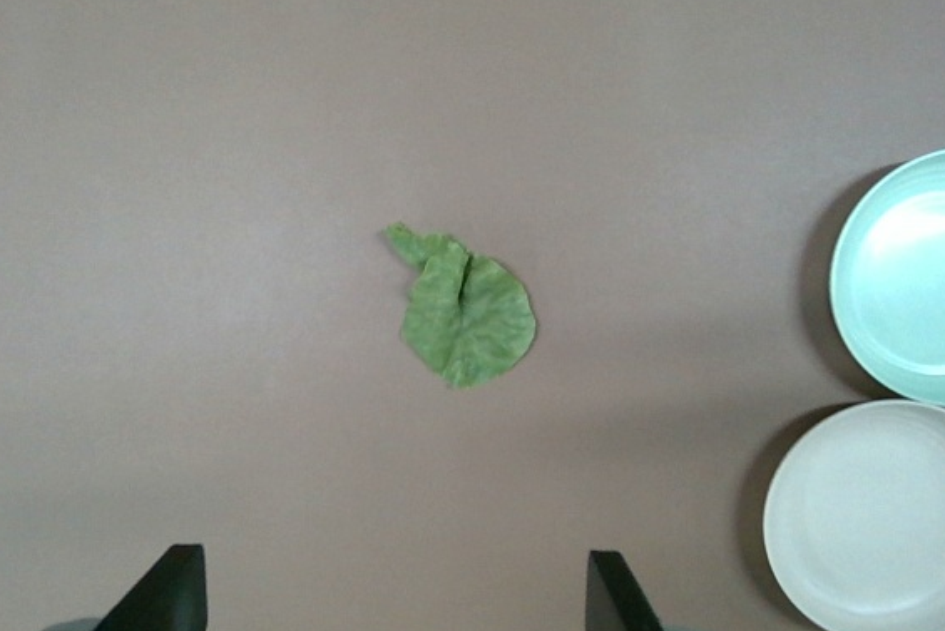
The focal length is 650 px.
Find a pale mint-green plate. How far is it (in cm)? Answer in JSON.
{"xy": [899, 266], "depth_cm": 51.3}
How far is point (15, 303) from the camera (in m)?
0.545
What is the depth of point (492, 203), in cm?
52.7
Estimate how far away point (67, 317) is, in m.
0.545
